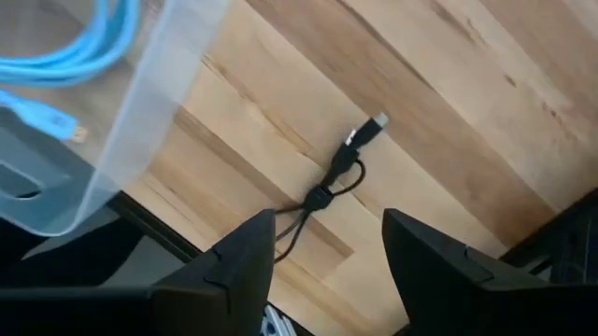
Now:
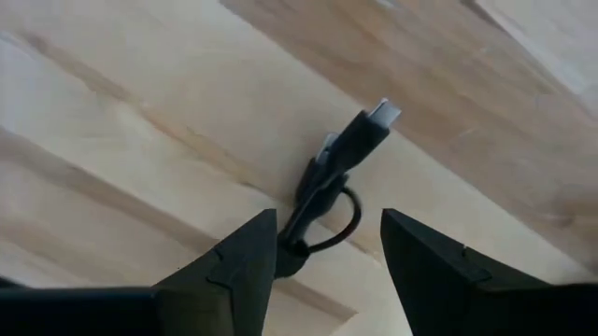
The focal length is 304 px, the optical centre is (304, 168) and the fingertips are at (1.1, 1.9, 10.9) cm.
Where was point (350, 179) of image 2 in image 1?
[360, 155]
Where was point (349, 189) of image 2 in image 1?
[359, 160]
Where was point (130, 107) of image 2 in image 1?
[256, 106]
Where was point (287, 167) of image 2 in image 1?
[328, 146]
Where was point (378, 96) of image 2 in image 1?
[377, 113]
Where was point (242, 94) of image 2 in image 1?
[313, 104]
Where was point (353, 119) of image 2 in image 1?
[365, 121]
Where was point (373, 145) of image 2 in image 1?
[374, 135]
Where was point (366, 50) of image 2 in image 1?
[374, 92]
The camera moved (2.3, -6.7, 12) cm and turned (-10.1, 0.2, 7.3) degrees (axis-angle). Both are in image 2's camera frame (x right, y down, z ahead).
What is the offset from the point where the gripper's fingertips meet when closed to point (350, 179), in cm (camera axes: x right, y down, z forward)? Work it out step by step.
Same point in image 1: (360, 155)
Lens distortion: small
With the camera's turn undone = (360, 155) rotated by (10.1, -0.2, -7.3) degrees = (355, 93)
Parallax in y = 93 - 179 = -86 px
Pixels from centre = 93 - 168 = -75 px
Depth = (focal length × move down - pixels from centre × move ahead) / parallax = (304 × (-6.7) - (-75) × 12) / (-86) = (-2036.8 - (-900)) / (-86) = -1136.8 / (-86) = 13.2 cm
Right of the camera = (x - centre x) × depth / focal length = (350 - 304) × 13.2 / 304 = 2.0 cm
Down from the camera = (y - centre y) × depth / focal length = (179 - 168) × 13.2 / 304 = 0.5 cm
Offset = (right, down, depth) - fingertips = (2.0, 0.5, 13.2) - (1.1, 1.9, 10.9) = (0.9, -1.4, 2.3) cm
Would the fingertips close on that exact spot? no
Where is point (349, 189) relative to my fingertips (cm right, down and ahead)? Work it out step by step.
Same point in image 1: (359, 160)
Lens distortion: small
With the camera's turn undone = (359, 160) rotated by (10.1, -0.2, -7.3) degrees = (354, 99)
Parallax in y = 99 - 189 = -90 px
Pixels from centre = 99 - 168 = -69 px
Depth = (focal length × move down - pixels from centre × move ahead) / parallax = (304 × (-6.7) - (-69) × 12) / (-90) = (-2036.8 - (-828)) / (-90) = -1208.8 / (-90) = 13.4 cm
Right of the camera = (x - centre x) × depth / focal length = (349 - 304) × 13.4 / 304 = 2.0 cm
Down from the camera = (y - centre y) × depth / focal length = (189 - 168) × 13.4 / 304 = 0.9 cm
Offset = (right, down, depth) - fingertips = (2.0, 0.9, 13.4) - (1.1, 1.9, 10.9) = (0.9, -1.0, 2.5) cm
Would the fingertips close on that exact spot? no
